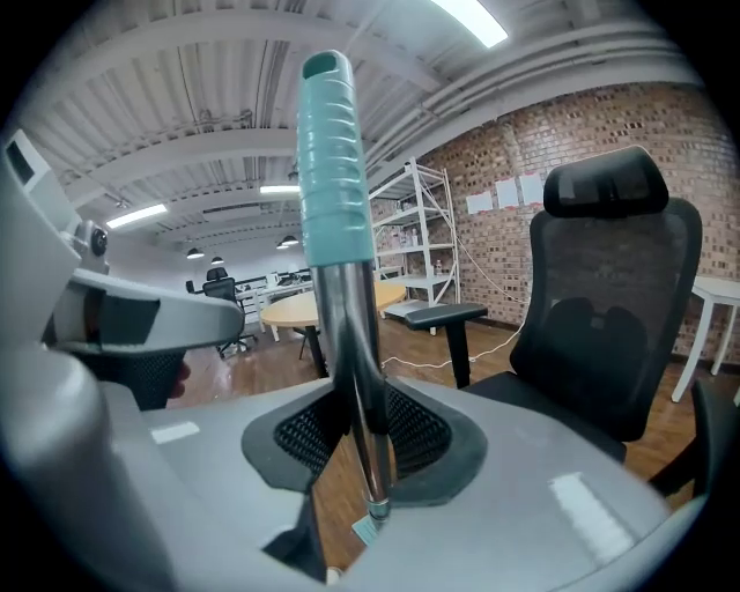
Taking pixel (x=397, y=354) as the reference, pixel (x=285, y=330) is farther away by 4 ft.
Looking through the camera, pixel (x=246, y=362) is about 6 ft away.
The depth of pixel (x=490, y=198) is 5 ft.
A string stretched from pixel (x=246, y=362) to pixel (x=480, y=154) would measure 12 ft.
Of pixel (x=480, y=154) and pixel (x=414, y=328), the one farther from the camera is pixel (x=480, y=154).
